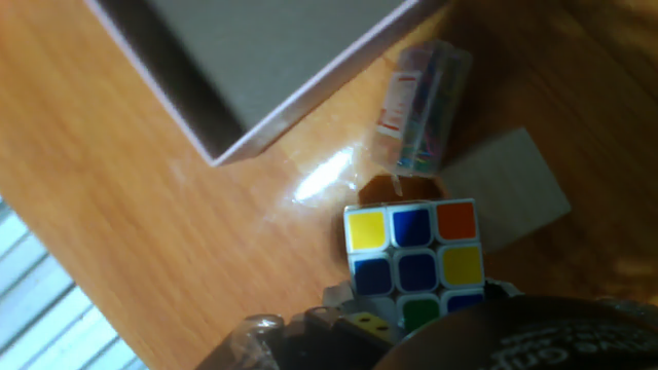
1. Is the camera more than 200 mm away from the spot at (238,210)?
yes
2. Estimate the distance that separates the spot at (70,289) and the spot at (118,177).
approximately 85 mm
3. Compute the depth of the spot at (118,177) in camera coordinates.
approximately 303 mm
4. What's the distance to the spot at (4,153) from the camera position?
approximately 307 mm
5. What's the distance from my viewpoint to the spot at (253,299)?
approximately 303 mm
